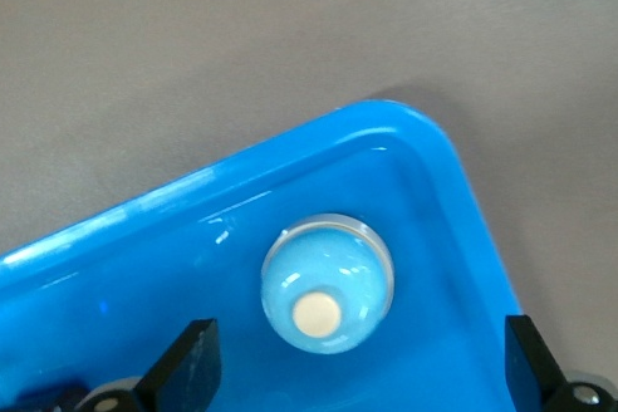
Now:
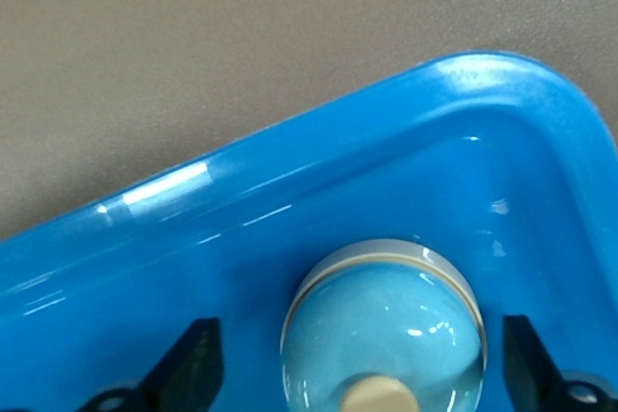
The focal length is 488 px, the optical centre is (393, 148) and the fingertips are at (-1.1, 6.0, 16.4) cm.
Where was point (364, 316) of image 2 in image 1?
[311, 259]
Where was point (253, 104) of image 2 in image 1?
[240, 127]
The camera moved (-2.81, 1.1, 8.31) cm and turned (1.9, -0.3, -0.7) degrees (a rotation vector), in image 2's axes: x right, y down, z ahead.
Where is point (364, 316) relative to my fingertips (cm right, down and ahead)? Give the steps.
Match in image 1: (311, 259)
Lens distortion: small
With the camera's turn undone = (311, 259) rotated by (-1.9, 0.3, 0.7) degrees = (312, 275)
Disparity in x = 312 − 364 = -52 px
Pixels from centre = 312 − 393 = -81 px
Depth = (focal length × move right − pixels from centre × move ahead) / disparity = (488 × (-2.81) − (-81) × 8.31) / (-52) = (-1371.28 − (-673.11)) / (-52) = -698.17 / (-52) = 13.4 cm
Right of the camera = (x − centre x) × depth / focal length = (364 − 393) × 13.4 / 488 = -0.8 cm
Down from the camera = (y − centre y) × depth / focal length = (316 − 148) × 13.4 / 488 = 4.6 cm
From the fingertips = (right, down, depth) − fingertips = (-0.8, 4.6, 13.4) − (-1.1, 6.0, 16.4) = (0.3, -1.4, -3.0) cm
Would the fingertips close on that exact spot? maybe
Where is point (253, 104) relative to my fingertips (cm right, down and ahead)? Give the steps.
Match in image 1: (240, 127)
Lens distortion: small
With the camera's turn undone = (240, 127) rotated by (-1.9, 0.3, 0.7) degrees = (243, 141)
Disparity in y = 141 − 104 = 37 px
Pixels from centre = 141 − 148 = -7 px
Depth = (focal length × move down − pixels from centre × move ahead) / disparity = (488 × 1.1 − (-7) × 8.31) / 37 = (536.8 − (-58.17)) / 37 = 594.97 / 37 = 16.1 cm
Right of the camera = (x − centre x) × depth / focal length = (253 − 393) × 16.1 / 488 = -4.6 cm
Down from the camera = (y − centre y) × depth / focal length = (104 − 148) × 16.1 / 488 = -1.5 cm
From the fingertips = (right, down, depth) − fingertips = (-4.6, -1.5, 16.1) − (-1.1, 6.0, 16.4) = (-3.5, -7.5, -0.3) cm
Would the fingertips close on that exact spot? no
